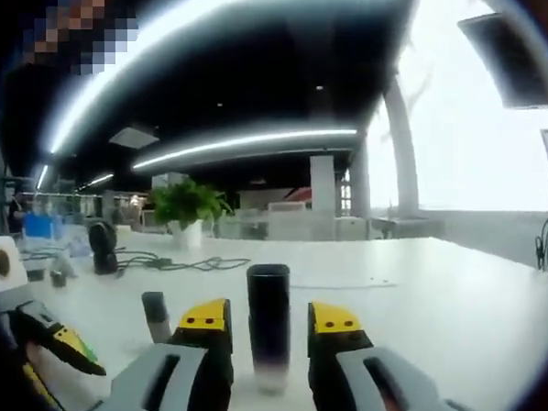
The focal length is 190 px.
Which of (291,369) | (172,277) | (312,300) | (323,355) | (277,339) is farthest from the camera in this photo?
(172,277)

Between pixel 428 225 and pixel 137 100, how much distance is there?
401.0 cm

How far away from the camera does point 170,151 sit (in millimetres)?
4040

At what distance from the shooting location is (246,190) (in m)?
4.921

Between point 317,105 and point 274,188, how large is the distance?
2.446 m

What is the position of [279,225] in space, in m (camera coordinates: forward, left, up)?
(1.555, -0.041, -0.158)

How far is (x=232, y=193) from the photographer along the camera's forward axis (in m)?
4.921

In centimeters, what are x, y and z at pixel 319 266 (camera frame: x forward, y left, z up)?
(52.3, -12.9, -17.3)

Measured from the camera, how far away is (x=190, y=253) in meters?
0.698

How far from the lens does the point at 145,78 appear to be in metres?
1.784

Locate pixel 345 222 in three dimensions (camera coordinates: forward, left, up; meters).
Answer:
(2.472, -0.961, -0.224)

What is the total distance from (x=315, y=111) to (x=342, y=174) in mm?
2164

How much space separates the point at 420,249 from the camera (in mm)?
577

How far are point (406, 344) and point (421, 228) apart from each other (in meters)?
1.506

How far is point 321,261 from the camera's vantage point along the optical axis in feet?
1.868

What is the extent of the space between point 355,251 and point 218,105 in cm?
307.9

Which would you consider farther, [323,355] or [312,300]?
[312,300]

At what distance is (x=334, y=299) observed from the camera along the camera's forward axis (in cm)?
30.9

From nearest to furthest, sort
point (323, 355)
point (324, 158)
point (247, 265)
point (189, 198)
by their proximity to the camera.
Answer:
point (323, 355) < point (247, 265) < point (189, 198) < point (324, 158)

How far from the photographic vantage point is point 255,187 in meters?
4.906

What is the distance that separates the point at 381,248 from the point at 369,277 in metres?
0.342

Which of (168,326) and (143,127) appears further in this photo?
(143,127)

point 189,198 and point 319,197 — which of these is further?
point 319,197
